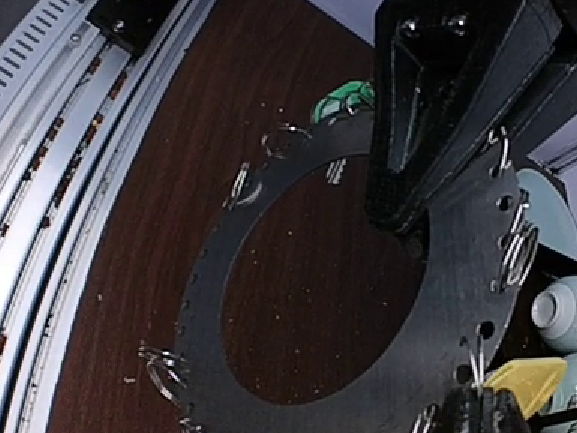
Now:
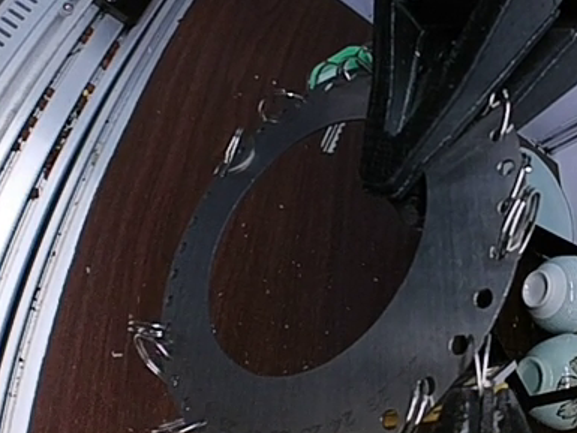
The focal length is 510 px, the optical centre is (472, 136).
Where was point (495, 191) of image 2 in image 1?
[495, 226]
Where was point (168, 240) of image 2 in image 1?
[179, 267]
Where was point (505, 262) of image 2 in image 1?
[506, 295]
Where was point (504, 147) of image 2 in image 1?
[502, 183]
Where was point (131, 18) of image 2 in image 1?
[138, 49]
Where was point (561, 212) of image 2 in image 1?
[568, 231]
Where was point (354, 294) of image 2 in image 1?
[363, 318]
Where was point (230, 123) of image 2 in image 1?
[237, 151]
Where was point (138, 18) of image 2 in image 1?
[145, 48]
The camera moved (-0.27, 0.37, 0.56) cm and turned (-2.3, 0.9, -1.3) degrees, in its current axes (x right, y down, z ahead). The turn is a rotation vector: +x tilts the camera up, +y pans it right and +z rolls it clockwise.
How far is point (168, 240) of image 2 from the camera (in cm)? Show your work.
In image 1: (179, 267)
Lens distortion: too large to triangulate
Depth ~ 35.3 cm
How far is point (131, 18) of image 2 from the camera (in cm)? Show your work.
In image 1: (138, 49)
Lens distortion: too large to triangulate
Depth ~ 38.6 cm
